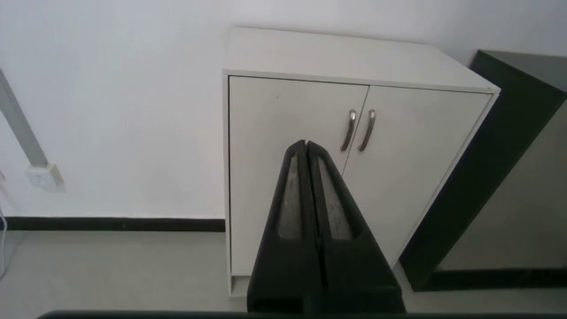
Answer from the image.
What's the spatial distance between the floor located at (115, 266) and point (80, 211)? about 0.228 m
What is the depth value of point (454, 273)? about 0.976 m
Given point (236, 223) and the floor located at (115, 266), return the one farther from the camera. the floor located at (115, 266)
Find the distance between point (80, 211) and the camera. about 0.993 m
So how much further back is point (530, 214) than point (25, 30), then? about 0.136 m
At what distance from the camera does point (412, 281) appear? about 1.011 m
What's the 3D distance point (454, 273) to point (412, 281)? about 0.140 m
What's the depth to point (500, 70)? about 0.693 m
